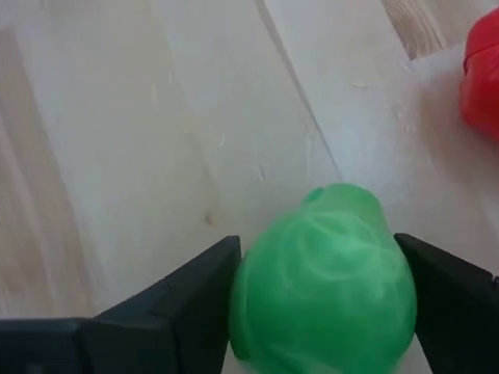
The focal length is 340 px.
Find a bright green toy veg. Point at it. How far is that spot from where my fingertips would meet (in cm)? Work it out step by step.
Where the fingertips would meet: at (317, 247), depth ≈ 10.9 cm
Bright green toy veg: at (323, 300), depth ≈ 7.4 cm
Forward = object depth - fingertip depth = 7.4 - 10.9 = -3.5 cm
Right of the fingertips ≈ -0.2 cm
Down from the fingertips ≈ 0.6 cm
Distance = √(forward² + right² + down²) = √((-3.5)² + (-0.2)² + 0.6²) = 3.6 cm
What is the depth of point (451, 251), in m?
0.120
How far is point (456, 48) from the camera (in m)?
0.132
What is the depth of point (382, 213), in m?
0.116
